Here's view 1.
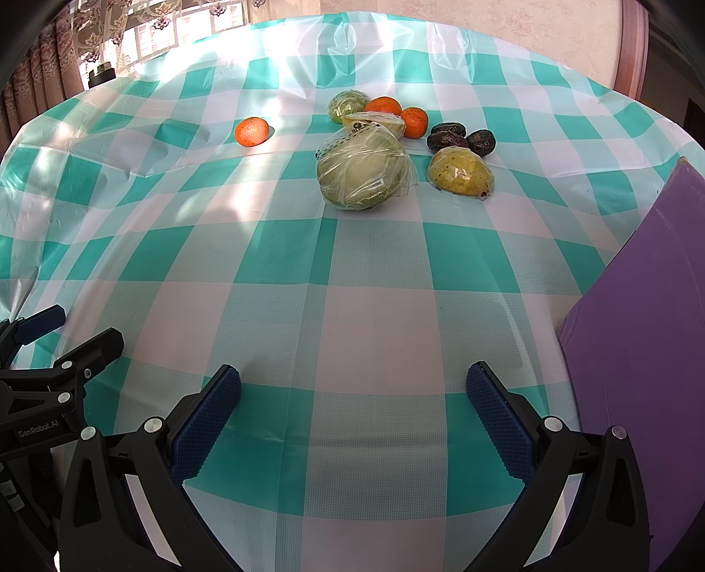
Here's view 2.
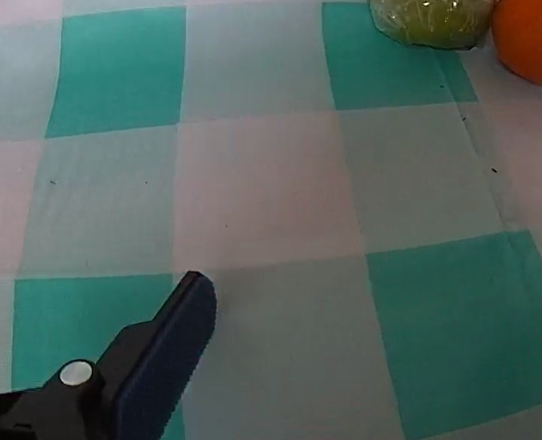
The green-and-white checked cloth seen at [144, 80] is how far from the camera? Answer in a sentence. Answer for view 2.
The camera is 17.1cm from the green-and-white checked cloth seen at [144, 80].

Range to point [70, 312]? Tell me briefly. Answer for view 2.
Estimated at 13.2cm.

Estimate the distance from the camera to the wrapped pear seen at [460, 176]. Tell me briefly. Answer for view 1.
Depth: 18.7cm.

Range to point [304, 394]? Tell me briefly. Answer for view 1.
Looks like 11.0cm.

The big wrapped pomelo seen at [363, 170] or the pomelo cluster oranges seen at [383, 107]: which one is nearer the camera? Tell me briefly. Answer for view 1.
The big wrapped pomelo, it seems.

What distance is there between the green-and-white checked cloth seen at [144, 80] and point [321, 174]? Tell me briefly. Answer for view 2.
8.0cm or so.

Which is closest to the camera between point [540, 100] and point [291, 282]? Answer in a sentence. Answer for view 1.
Point [291, 282] is closest.

